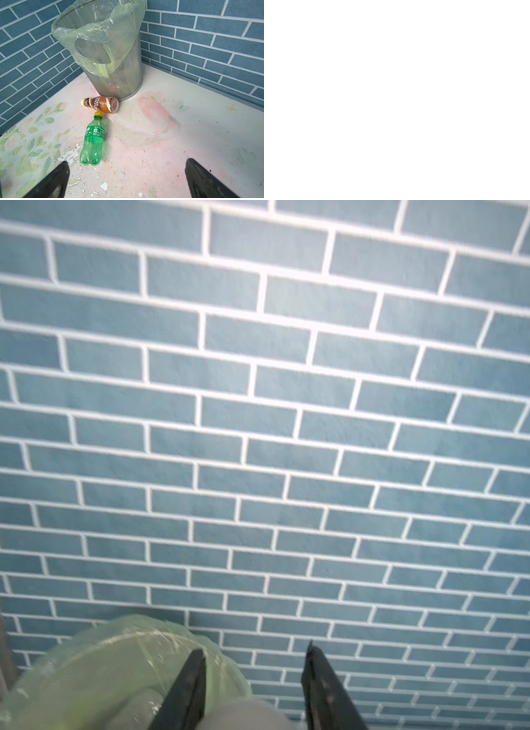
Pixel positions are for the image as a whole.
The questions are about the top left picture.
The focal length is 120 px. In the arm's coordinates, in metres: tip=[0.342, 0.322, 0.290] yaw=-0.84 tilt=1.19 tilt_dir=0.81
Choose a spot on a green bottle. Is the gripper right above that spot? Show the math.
Green bottle: at (93, 142)
Spot straight below the gripper: (146, 194)
Gap right in the picture ≈ -0.140 m
Gap up in the picture ≈ 0.116 m
Picture right, in the arm's axes = (cos(yaw), sin(yaw)) = (cos(-0.84), sin(-0.84)) = (0.667, -0.745)
Picture up, in the arm's axes = (-sin(yaw), cos(yaw)) = (0.745, 0.667)
Move = gap right * picture right + gap up * picture up = -0.140 * (0.667, -0.745) + 0.116 * (0.745, 0.667) = (-0.007, 0.182) m
New position = tip + move = (0.342, 0.322) + (-0.007, 0.182) = (0.335, 0.504) m
Length of the move = sqrt((-0.007)^2 + 0.182^2) = 0.182 m
Lined up (within 0.02 m)? 0.182 >= 0.02, so no
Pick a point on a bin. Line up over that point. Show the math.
Bin: at (127, 70)
Spot straight below the gripper: (146, 194)
Gap right in the picture ≈ -0.014 m
Gap up in the picture ≈ 0.303 m
Picture right, in the arm's axes = (cos(yaw), sin(yaw)) = (cos(-0.84), sin(-0.84)) = (0.667, -0.745)
Picture up, in the arm's axes = (-sin(yaw), cos(yaw)) = (0.745, 0.667)
Move = gap right * picture right + gap up * picture up = -0.014 * (0.667, -0.745) + 0.303 * (0.745, 0.667) = (0.216, 0.213) m
New position = tip + move = (0.342, 0.322) + (0.216, 0.213) = (0.558, 0.535) m
Length of the move = sqrt(0.216^2 + 0.213^2) = 0.303 m
Lined up before the move (within 0.02 m)? 0.303 >= 0.02, so no
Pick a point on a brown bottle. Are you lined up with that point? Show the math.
Brown bottle: at (100, 106)
Spot straight below the gripper: (146, 194)
Gap right in the picture ≈ -0.133 m
Gap up in the picture ≈ 0.243 m
Picture right, in the arm's axes = (cos(yaw), sin(yaw)) = (cos(-0.84), sin(-0.84)) = (0.667, -0.745)
Picture up, in the arm's axes = (-sin(yaw), cos(yaw)) = (0.745, 0.667)
Move = gap right * picture right + gap up * picture up = -0.133 * (0.667, -0.745) + 0.243 * (0.745, 0.667) = (0.092, 0.261) m
New position = tip + move = (0.342, 0.322) + (0.092, 0.261) = (0.434, 0.583) m
Length of the move = sqrt(0.092^2 + 0.261^2) = 0.277 m
Lined up (within 0.02 m)? 0.277 >= 0.02, so no
